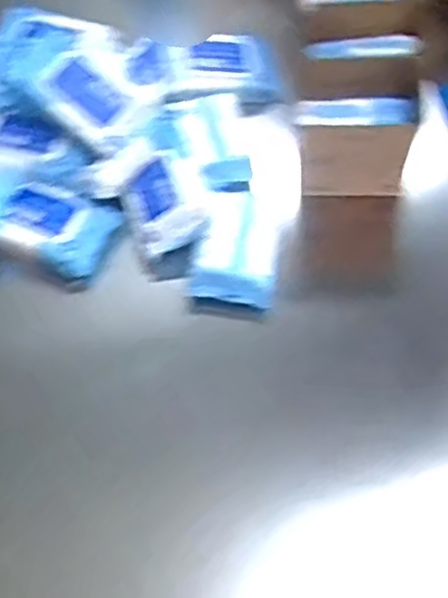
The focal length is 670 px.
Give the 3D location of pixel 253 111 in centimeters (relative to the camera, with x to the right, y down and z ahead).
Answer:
(4.8, -30.8, 108.8)

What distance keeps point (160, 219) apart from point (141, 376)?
8.35 inches

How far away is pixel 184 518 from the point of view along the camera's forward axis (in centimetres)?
87.7

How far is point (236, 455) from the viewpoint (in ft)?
2.82

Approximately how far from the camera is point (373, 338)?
0.84 m

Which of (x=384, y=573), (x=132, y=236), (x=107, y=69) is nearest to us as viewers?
(x=384, y=573)

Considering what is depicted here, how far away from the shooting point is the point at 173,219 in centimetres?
90.3

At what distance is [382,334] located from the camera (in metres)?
0.85

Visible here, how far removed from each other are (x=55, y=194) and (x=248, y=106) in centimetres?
34.9

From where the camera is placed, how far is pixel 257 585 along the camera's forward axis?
85.1 centimetres

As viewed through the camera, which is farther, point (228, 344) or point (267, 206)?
point (267, 206)

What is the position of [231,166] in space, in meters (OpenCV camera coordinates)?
(0.011, -0.193, 0.970)

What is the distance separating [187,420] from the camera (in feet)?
2.88

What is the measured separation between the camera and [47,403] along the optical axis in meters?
0.91

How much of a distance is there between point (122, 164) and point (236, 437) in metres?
0.40

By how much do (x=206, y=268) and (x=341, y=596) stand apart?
0.44 metres

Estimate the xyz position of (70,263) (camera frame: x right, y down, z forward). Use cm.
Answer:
(-20.5, -4.7, 90.1)

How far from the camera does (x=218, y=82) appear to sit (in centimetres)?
107.4

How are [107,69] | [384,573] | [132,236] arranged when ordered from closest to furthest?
[384,573]
[132,236]
[107,69]

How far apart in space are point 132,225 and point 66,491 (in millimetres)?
367

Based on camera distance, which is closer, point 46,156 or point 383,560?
point 383,560

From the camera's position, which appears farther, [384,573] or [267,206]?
[267,206]

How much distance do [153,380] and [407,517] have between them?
0.36 meters
